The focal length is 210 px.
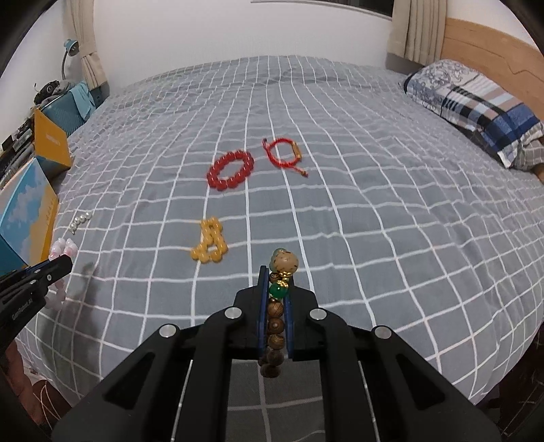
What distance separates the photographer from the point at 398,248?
189 millimetres

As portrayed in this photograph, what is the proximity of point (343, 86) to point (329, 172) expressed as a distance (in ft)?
2.106

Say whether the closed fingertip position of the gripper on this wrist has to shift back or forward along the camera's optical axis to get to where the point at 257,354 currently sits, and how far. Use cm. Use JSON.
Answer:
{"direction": "back", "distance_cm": 7.2}

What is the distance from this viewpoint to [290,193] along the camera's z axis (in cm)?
24.1

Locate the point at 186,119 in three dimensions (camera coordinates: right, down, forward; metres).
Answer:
(-0.236, -0.264, 0.458)

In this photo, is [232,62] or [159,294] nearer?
[159,294]

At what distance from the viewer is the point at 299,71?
0.724 metres

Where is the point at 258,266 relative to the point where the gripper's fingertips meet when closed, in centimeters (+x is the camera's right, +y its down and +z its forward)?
(-1.8, 0.3, 4.9)

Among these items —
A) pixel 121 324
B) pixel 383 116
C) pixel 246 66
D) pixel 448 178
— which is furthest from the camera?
pixel 246 66

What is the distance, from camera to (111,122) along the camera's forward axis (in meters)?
0.569

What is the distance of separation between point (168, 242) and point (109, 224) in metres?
0.113

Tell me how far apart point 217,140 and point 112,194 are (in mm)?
201

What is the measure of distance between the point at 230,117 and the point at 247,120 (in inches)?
2.43

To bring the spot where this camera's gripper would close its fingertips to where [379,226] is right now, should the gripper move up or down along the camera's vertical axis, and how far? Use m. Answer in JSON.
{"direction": "up", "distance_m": 0.031}

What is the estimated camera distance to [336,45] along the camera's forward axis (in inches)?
31.76

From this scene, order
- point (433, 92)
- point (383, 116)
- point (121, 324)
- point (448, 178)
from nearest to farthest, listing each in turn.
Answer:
1. point (121, 324)
2. point (448, 178)
3. point (383, 116)
4. point (433, 92)

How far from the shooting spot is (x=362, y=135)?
35.4 cm

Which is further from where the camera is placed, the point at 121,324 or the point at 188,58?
the point at 188,58

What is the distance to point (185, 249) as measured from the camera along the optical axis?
0.192m

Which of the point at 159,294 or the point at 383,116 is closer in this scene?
the point at 159,294

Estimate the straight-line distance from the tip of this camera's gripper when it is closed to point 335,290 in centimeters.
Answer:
6.0

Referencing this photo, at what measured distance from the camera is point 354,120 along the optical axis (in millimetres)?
417

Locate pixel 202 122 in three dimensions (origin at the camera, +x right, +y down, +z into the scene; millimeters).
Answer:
(-175, -228, 422)

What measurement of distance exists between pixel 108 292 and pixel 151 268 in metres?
0.062

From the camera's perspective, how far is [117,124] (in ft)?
1.768

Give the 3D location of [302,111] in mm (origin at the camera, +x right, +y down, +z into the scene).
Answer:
(59, -267, 458)

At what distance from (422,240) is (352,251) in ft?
0.294
